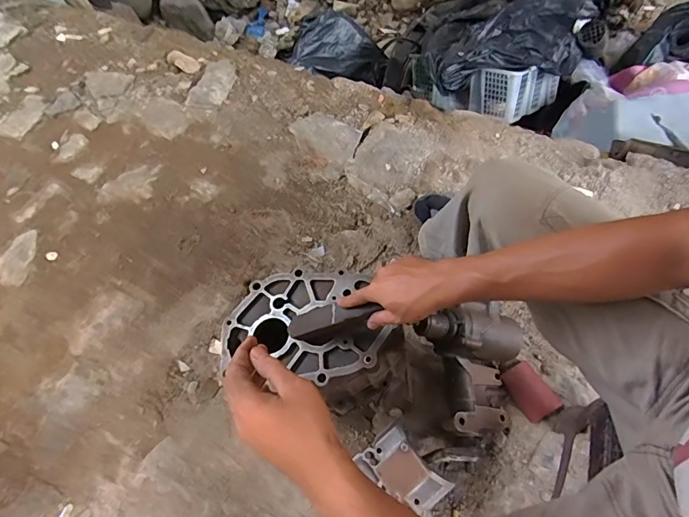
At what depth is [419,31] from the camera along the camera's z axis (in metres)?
1.552

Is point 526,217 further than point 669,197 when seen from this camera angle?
No

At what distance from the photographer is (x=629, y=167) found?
37.39 inches

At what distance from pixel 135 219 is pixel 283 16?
1.706 m

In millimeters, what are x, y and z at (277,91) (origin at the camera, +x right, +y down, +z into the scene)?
(-187, -470, 1251)

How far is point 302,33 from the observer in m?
1.635

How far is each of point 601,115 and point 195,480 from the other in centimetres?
133.7

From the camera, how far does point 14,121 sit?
1.252m

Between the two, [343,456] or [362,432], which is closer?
[343,456]

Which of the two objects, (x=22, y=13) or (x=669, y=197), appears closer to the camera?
(x=669, y=197)

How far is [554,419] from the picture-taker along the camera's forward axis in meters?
0.757

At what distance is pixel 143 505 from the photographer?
0.811 m

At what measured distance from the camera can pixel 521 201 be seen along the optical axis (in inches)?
18.63

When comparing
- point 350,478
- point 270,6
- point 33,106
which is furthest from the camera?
point 270,6

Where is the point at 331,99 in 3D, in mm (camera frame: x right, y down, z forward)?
(-35, -452, 1250)

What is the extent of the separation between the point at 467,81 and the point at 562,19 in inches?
11.19

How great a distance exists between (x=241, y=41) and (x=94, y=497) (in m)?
2.116

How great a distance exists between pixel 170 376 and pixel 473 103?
1.144 m

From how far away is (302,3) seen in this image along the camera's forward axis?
230.4 cm

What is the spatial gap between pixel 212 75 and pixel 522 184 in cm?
104.6

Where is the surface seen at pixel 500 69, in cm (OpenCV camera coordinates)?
(44.5, -53.8, 122.2)

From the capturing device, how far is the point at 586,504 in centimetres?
41.6

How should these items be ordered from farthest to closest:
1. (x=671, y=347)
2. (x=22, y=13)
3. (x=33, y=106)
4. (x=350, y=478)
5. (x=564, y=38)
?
1. (x=22, y=13)
2. (x=33, y=106)
3. (x=564, y=38)
4. (x=671, y=347)
5. (x=350, y=478)
